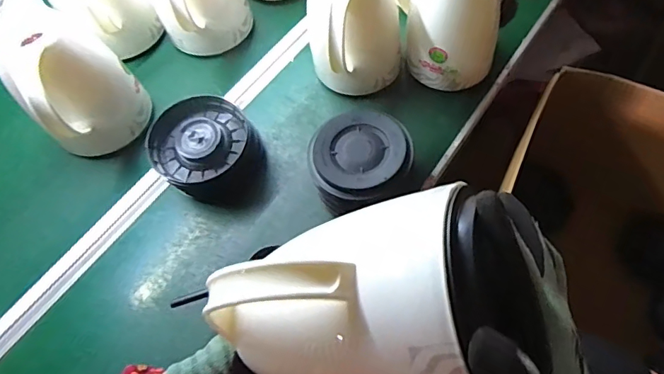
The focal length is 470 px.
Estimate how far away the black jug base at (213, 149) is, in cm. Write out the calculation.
Opposite edges: (146, 149), (265, 149)
Actual size ≈ 16.3 cm
Size in pixels = 265 − 146 = 119 px
Distance from the camera = focal length × actual size ÷ size in pixels = 470 × 16.3 ÷ 119 = 64.4 cm
